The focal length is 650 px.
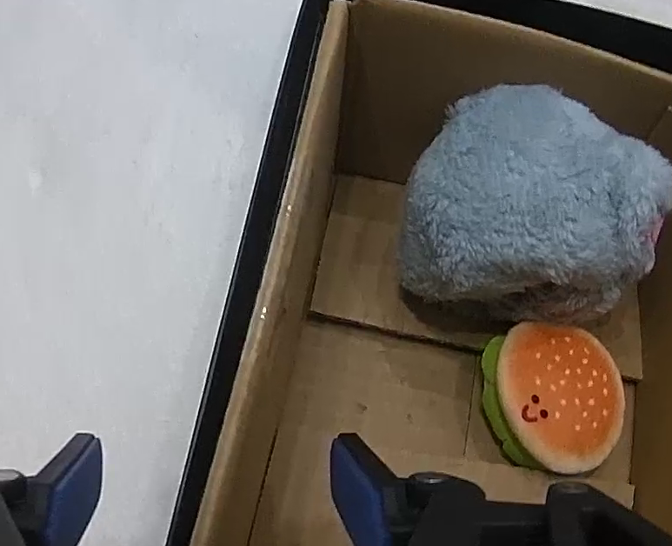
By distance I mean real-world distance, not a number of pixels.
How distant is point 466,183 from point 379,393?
84mm

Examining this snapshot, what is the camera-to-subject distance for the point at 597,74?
0.665ft

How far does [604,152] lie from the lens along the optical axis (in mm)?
191

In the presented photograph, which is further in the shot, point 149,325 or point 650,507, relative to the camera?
point 149,325

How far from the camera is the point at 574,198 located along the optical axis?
188 mm

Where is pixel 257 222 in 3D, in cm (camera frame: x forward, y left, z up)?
(24.4, 2.9, 1.9)

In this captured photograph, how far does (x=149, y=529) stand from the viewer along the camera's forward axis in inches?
8.34

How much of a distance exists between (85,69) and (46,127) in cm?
4.3

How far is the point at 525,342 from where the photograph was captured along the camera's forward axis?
217 millimetres

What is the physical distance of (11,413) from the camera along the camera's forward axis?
0.23 metres

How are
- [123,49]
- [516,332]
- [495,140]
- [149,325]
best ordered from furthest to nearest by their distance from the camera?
1. [123,49]
2. [149,325]
3. [516,332]
4. [495,140]

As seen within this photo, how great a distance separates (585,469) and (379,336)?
91 millimetres

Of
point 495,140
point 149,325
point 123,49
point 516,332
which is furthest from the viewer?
point 123,49

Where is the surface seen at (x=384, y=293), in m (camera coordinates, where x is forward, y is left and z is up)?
(0.246, -0.019, -0.008)

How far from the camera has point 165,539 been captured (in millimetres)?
210

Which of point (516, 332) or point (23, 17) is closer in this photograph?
point (516, 332)

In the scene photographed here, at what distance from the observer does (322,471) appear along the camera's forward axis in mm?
217

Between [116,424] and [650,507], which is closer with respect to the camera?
[650,507]

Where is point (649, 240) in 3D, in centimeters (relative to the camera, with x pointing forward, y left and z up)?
(19.5, -10.4, 1.1)

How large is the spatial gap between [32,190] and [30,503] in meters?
0.22

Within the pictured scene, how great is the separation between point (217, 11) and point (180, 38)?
1.14 inches

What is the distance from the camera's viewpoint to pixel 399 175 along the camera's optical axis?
0.27 m
